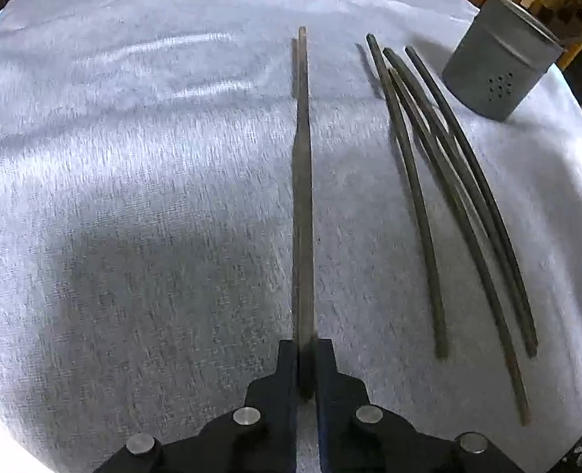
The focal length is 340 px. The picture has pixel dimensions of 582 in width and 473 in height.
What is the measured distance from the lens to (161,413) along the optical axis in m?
0.11

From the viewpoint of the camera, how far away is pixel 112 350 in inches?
4.67

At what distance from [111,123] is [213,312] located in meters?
0.13

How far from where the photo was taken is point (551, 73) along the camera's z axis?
403 millimetres

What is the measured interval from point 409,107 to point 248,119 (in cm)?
12.1

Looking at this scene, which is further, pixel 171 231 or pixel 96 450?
pixel 171 231

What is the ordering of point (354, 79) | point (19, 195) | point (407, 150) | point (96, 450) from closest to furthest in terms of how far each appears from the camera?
point (96, 450), point (19, 195), point (407, 150), point (354, 79)

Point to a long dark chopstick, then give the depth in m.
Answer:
[301, 171], 0.180 m

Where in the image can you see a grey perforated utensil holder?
(495, 68)

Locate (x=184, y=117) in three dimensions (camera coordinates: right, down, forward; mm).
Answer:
(-62, -69, 181)

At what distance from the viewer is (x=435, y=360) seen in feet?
0.48

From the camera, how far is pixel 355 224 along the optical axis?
17.2 cm

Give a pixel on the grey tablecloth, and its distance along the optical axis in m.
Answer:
[124,192], 0.152 m

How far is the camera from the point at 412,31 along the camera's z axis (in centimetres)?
32.4

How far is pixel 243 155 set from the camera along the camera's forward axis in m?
0.18

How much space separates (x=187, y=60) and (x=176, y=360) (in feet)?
0.65

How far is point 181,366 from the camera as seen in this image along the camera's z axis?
4.84 inches

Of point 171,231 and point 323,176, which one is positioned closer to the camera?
point 171,231

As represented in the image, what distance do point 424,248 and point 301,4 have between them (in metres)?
0.28

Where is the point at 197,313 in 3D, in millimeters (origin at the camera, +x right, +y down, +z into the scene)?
(-39, 32, 134)
